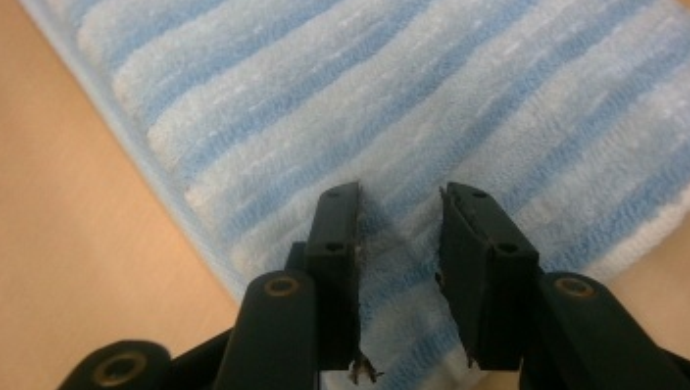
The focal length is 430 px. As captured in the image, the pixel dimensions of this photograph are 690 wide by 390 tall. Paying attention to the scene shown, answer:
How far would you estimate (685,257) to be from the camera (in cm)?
11.3

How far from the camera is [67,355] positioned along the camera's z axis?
0.12m

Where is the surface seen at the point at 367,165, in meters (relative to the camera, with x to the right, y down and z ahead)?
(0.006, -0.008, 0.116)

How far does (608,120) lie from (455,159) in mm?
47

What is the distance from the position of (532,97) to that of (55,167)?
14.7 cm

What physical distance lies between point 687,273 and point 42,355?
0.18 meters

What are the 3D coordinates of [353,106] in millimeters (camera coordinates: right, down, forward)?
(3, -25, 124)

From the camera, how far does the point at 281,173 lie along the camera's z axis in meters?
0.11

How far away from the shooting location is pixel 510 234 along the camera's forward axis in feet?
0.25

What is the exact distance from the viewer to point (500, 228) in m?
0.08

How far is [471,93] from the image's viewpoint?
0.410ft

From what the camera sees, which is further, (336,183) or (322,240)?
(336,183)

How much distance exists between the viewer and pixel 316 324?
64mm

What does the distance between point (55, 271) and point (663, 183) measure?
0.17 meters

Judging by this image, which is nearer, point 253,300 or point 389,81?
point 253,300

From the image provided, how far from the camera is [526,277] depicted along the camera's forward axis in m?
0.07

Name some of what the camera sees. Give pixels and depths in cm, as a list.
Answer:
- towel (416, 75): 12.8 cm

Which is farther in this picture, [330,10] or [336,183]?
[330,10]
